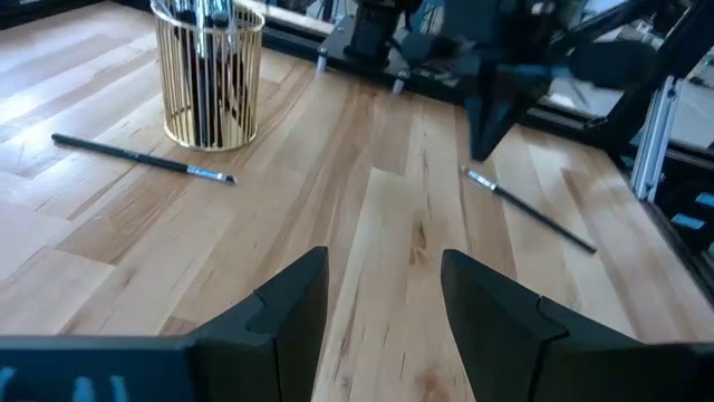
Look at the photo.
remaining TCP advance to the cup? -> 0.196 meters.
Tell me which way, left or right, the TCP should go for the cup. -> Left.
